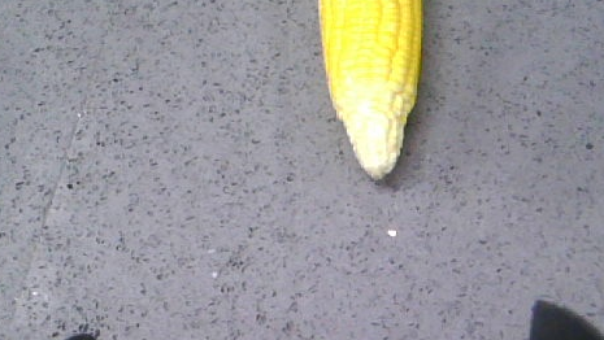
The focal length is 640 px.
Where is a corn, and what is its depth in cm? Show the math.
Position in the image: (370, 21)
Edge pixels: (321, 42), (421, 42)
Size in pixels = 421 − 321 = 100 px
Physical size ≈ 4.5 cm
Depth = focal length × physical size ÷ size in pixels = 640 × 4.5 ÷ 100 = 28.8 cm
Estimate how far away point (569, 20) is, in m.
0.334
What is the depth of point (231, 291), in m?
0.260
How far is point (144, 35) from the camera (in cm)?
32.7
